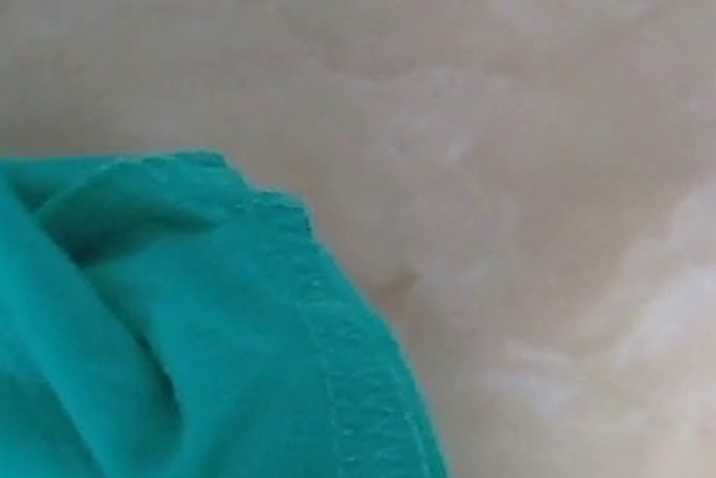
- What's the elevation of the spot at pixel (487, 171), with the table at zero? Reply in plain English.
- It's 0.0 centimetres up.
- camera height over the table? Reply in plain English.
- It's 21.1 centimetres up.
